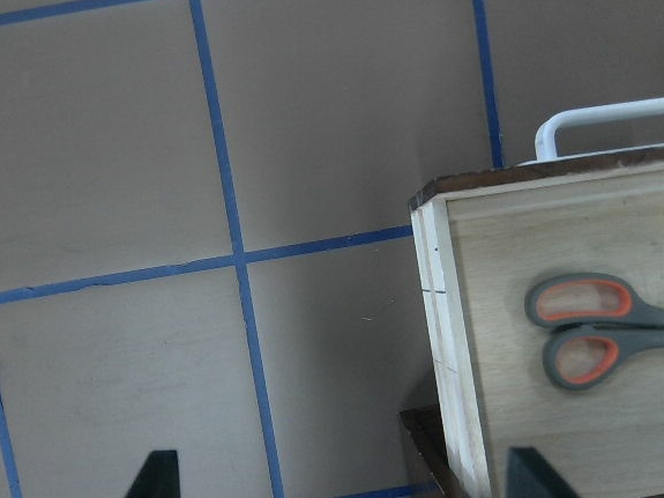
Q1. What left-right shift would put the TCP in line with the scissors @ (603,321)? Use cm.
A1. 19cm right to line up with the scissors @ (603,321).

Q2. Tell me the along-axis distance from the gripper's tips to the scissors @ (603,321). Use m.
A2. Something like 0.20m.

